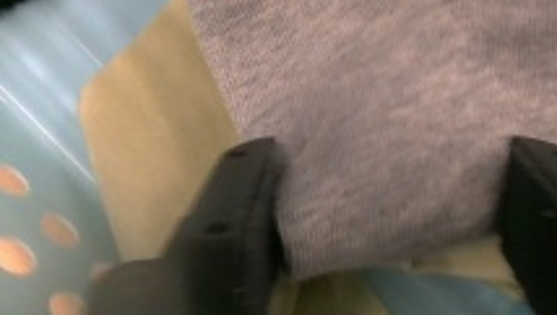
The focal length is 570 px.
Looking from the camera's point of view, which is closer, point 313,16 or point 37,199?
point 313,16

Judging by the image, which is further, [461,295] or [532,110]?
[461,295]

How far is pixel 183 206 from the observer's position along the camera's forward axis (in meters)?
0.123

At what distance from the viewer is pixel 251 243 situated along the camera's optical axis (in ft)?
0.239

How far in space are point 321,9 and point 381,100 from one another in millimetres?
21

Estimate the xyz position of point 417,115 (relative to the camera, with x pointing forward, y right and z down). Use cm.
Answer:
(8.8, 2.2, -0.7)

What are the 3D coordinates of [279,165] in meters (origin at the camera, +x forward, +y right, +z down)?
(0.095, 0.001, 0.001)

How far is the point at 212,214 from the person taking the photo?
76 millimetres

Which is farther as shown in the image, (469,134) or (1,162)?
(1,162)

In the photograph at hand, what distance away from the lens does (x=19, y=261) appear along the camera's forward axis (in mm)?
114

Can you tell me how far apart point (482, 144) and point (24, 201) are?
0.315 ft

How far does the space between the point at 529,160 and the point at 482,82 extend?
17 mm

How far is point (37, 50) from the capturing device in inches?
5.73

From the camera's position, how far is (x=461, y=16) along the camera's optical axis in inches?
3.74

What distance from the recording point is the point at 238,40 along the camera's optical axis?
10.2cm

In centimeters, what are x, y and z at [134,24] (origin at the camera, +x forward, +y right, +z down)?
(14.1, -3.4, -3.2)

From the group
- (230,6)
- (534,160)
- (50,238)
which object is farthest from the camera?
(50,238)

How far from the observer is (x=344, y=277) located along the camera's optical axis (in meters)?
0.130

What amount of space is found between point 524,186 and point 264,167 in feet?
0.129

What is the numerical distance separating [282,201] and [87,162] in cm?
7.5

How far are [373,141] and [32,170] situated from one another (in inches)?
3.43

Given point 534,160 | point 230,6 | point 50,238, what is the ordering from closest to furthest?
point 534,160
point 230,6
point 50,238

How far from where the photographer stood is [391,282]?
135 millimetres
